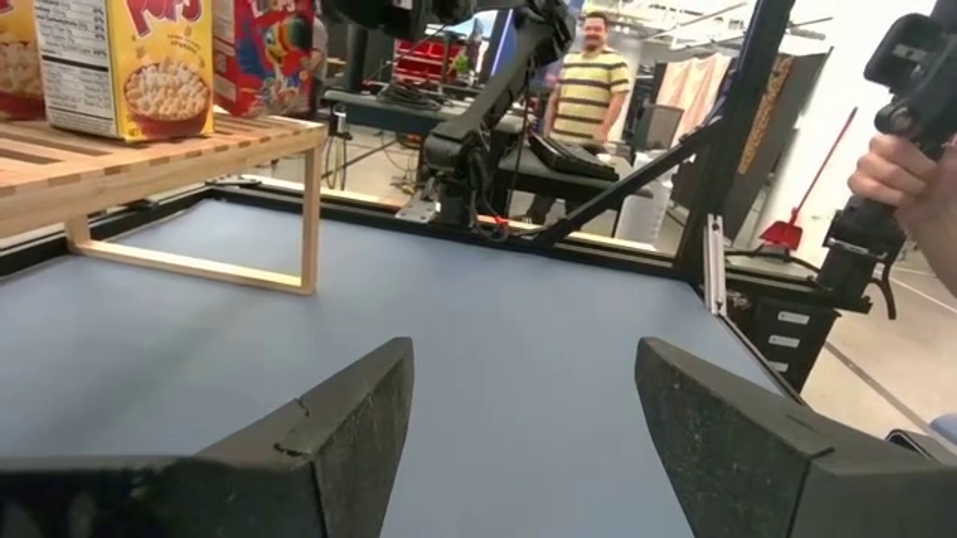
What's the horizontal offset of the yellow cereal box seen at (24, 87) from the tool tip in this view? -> left: 25.0 cm
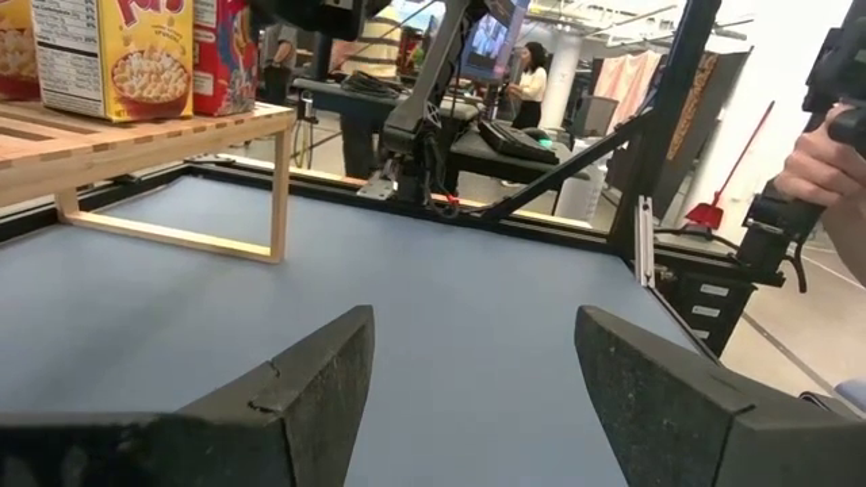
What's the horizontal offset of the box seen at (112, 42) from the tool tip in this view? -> left: 18.1 cm
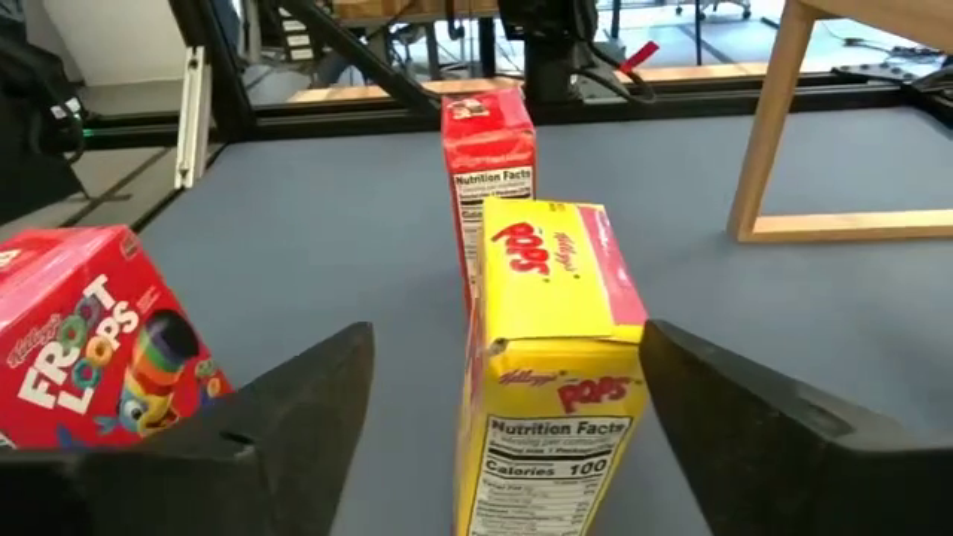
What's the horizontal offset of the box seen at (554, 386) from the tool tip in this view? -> right: 0.8 cm
